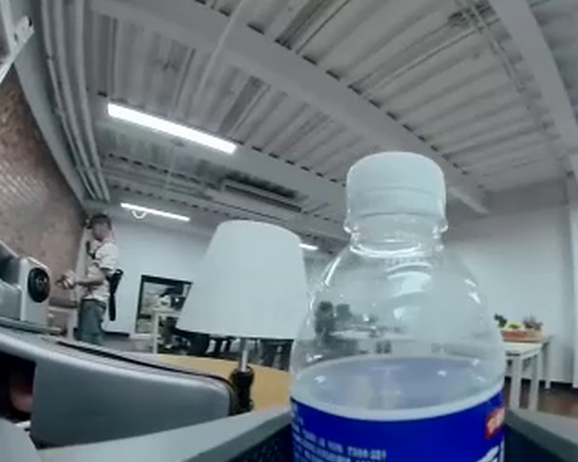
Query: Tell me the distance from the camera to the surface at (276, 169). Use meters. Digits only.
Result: 3.70
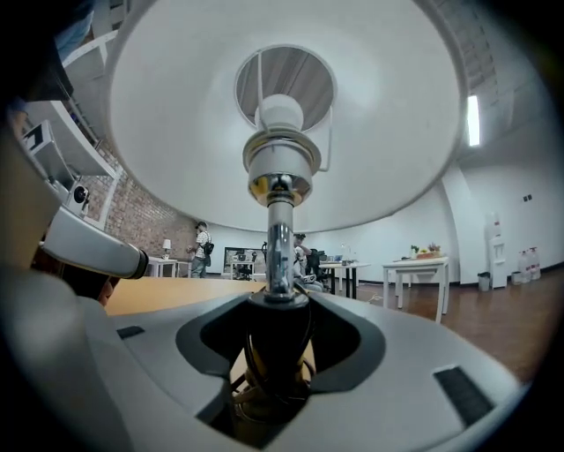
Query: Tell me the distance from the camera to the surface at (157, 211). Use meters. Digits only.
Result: 2.05
